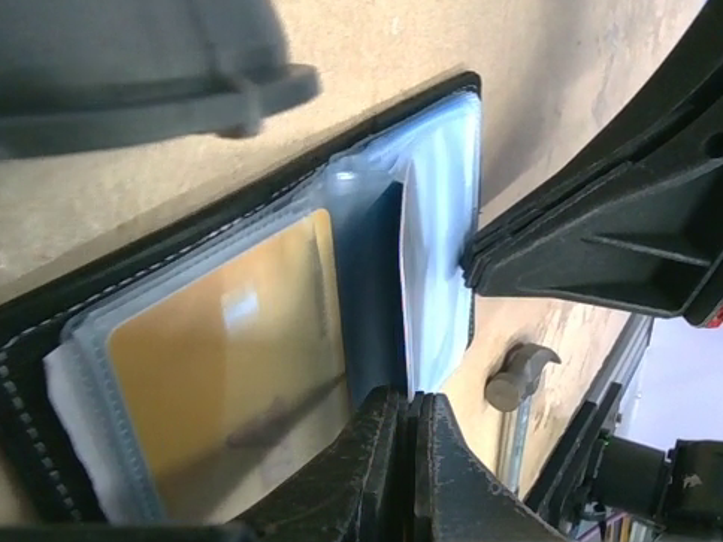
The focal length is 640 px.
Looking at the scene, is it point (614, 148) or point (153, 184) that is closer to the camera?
point (153, 184)

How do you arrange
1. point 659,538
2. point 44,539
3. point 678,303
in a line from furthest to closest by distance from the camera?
point 659,538 → point 678,303 → point 44,539

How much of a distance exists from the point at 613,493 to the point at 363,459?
1.630 ft

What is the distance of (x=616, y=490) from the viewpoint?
51.5cm

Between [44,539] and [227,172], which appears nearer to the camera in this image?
[44,539]

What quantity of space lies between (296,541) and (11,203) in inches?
2.45

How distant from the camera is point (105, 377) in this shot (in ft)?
0.358

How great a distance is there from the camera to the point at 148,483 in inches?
4.78

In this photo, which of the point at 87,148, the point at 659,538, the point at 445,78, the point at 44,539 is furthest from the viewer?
the point at 659,538

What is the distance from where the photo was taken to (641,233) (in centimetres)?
20.3

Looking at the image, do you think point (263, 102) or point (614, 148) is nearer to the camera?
point (263, 102)

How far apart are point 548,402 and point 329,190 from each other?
308 mm

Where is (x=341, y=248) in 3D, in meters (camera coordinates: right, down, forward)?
(-0.004, -0.005, 0.157)

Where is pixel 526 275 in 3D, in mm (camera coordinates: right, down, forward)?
(53, 1, 201)

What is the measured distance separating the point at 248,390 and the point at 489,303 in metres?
0.148

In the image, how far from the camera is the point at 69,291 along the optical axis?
104mm

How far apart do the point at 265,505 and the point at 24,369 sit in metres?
0.042

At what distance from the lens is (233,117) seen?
126 millimetres

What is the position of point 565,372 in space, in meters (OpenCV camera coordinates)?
(0.142, 0.071, 0.431)

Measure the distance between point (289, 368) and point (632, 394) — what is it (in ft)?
2.307

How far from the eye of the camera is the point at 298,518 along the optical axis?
0.249 feet

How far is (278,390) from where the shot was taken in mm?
150

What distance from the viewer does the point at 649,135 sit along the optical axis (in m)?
0.192
